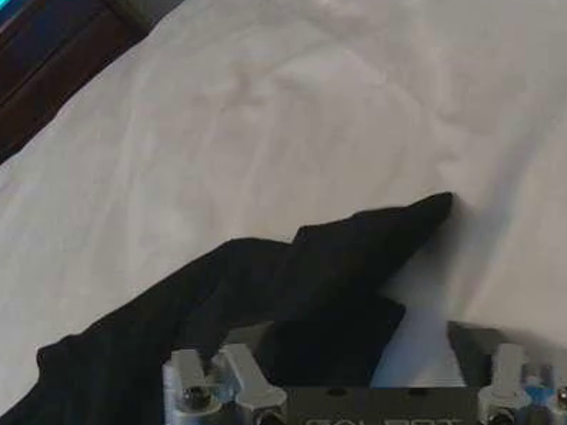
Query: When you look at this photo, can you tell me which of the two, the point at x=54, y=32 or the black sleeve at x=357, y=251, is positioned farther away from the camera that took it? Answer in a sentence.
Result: Between the point at x=54, y=32 and the black sleeve at x=357, y=251, the greater distance from the camera belongs to the point at x=54, y=32.
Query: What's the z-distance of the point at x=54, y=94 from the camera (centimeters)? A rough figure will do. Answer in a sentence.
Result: Looking through the camera, the point at x=54, y=94 is about 280 centimeters away.
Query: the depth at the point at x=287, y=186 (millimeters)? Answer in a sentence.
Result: The range from the camera to the point at x=287, y=186 is 390 millimeters.
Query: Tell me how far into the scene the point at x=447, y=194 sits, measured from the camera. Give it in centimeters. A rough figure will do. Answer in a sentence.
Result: Looking through the camera, the point at x=447, y=194 is about 26 centimeters away.
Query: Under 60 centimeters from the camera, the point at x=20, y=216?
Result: No.
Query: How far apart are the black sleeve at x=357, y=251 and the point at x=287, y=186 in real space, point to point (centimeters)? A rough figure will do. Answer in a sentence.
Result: From the black sleeve at x=357, y=251 to the point at x=287, y=186 it is 14 centimeters.
